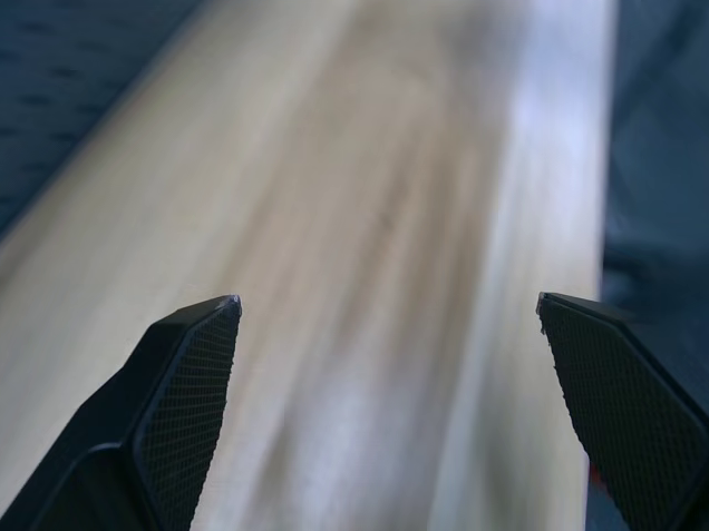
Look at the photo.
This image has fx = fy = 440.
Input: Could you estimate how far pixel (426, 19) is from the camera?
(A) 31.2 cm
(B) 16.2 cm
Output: A
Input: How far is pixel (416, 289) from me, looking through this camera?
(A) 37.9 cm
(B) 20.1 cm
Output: B
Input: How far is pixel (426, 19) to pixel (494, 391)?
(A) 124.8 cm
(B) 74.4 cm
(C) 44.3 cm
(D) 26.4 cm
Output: D
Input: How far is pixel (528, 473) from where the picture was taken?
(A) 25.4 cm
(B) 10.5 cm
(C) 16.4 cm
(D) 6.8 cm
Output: C
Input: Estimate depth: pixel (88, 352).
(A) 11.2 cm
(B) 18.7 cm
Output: B
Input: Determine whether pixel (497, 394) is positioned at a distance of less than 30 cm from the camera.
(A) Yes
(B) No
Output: A
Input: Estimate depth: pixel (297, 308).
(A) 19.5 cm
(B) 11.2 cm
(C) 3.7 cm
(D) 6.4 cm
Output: A
